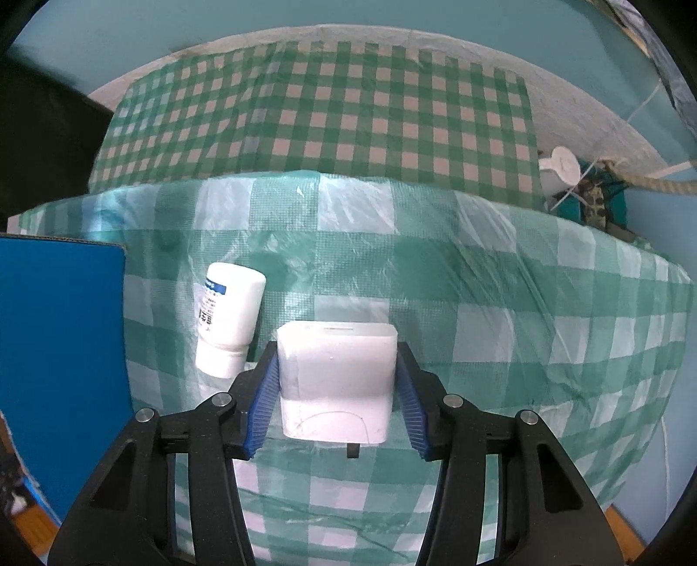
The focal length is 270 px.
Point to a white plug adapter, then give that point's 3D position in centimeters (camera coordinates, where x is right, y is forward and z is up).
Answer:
(336, 379), at (-0.1, 10.5, -4.0)

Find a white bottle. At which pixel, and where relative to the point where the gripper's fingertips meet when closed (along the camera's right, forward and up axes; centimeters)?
(229,318), offset (-4.6, -2.6, 2.1)

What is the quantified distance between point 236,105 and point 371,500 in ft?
2.184

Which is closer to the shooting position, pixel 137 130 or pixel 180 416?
pixel 180 416

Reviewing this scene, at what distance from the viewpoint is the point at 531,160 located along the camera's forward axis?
397 millimetres

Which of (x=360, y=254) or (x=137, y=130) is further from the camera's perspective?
(x=137, y=130)

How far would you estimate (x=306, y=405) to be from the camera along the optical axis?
10.7 cm

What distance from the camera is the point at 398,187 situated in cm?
11.8

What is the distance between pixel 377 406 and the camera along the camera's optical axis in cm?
10.6

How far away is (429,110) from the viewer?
431 millimetres

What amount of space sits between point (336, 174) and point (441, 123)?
238 millimetres

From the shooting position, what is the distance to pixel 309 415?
4.23 inches

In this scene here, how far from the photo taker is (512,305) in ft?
0.376

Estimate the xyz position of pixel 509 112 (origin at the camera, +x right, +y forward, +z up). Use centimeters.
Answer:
(36.4, 39.7, 35.9)

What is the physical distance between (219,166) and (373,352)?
508 mm

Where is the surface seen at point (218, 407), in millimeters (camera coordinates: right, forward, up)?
(-37, 71, -39)

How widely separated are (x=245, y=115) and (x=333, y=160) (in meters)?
0.221

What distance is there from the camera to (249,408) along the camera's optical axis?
0.074 meters

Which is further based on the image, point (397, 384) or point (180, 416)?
point (397, 384)
